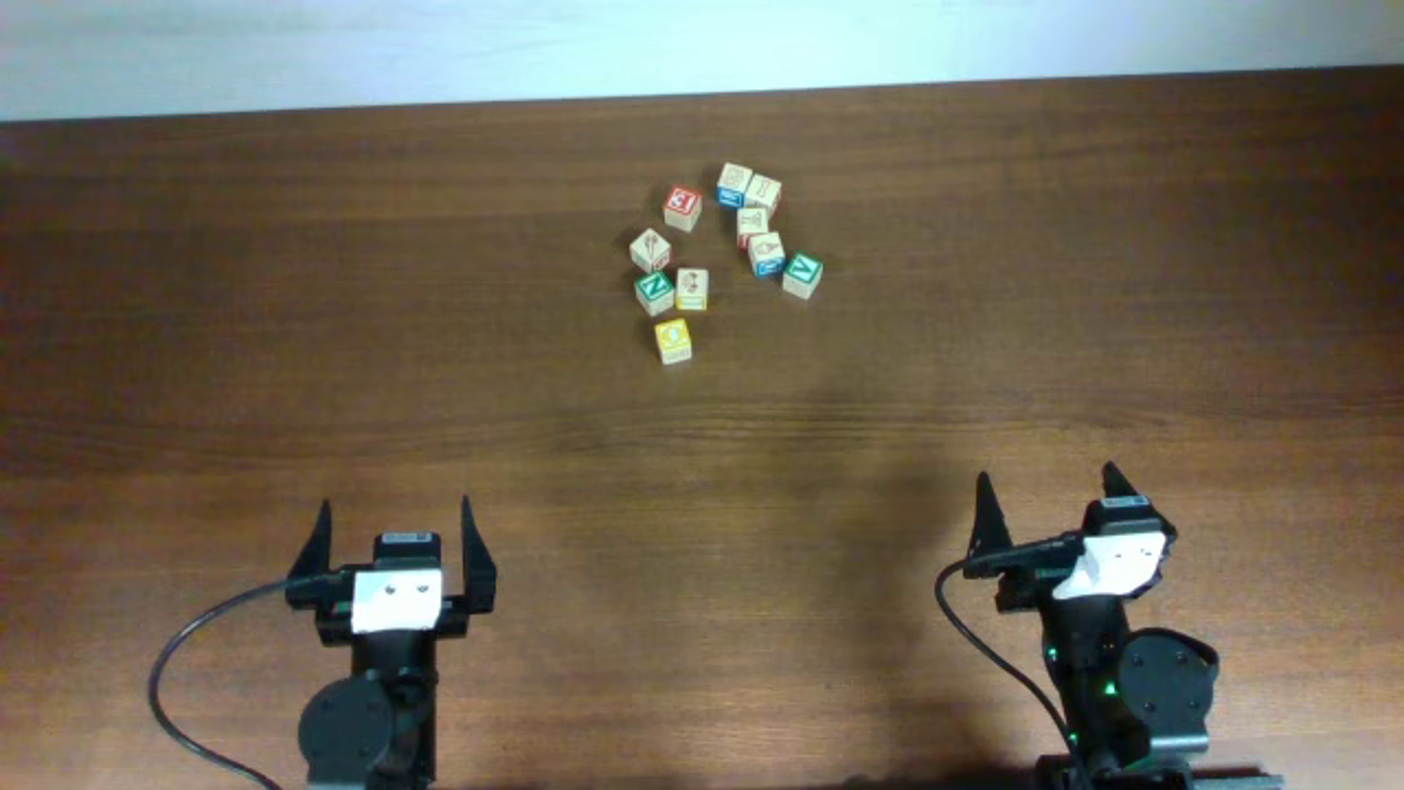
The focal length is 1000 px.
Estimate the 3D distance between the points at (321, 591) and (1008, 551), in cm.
47.8
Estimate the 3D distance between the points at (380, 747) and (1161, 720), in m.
0.459
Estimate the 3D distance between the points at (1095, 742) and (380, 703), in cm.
46.2
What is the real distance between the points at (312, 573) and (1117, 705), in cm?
53.4
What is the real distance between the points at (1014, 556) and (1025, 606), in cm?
6.2
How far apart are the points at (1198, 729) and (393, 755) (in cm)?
47.9
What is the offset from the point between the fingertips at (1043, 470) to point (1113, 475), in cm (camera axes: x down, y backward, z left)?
0.2, 1.5, -4.8
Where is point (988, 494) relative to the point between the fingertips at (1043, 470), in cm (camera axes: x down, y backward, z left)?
1.6, 2.7, 5.0
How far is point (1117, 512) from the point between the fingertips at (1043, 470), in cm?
6.4
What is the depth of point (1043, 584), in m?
0.697
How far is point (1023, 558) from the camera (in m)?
0.704
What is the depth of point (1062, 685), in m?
0.692
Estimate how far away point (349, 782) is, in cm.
57.9
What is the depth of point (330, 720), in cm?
59.5
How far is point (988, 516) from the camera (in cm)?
73.0
